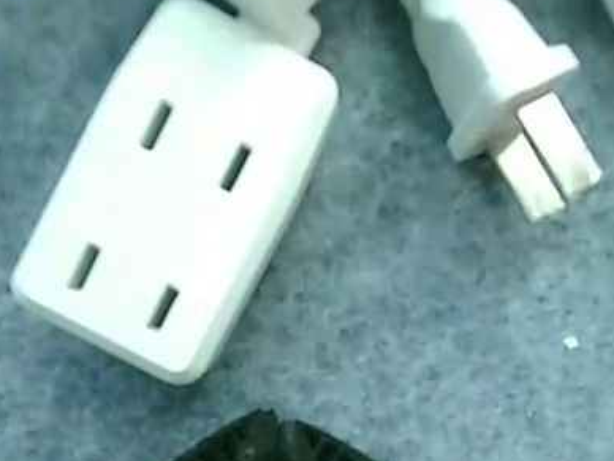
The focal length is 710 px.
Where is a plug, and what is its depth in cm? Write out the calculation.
Pixel: (179, 192)
Edge pixels: (99, 345), (260, 33)
Size in the image = sqrt((260 - 99)**2 + (345 - 33)**2) = 351 px
Real size ~ 5.0 cm
Distance = focal length * real size / size in the image = 710 * 5.0 / 351 = 10.1 cm
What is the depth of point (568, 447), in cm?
12.4
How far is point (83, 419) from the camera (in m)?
0.121
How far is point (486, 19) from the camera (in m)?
0.103
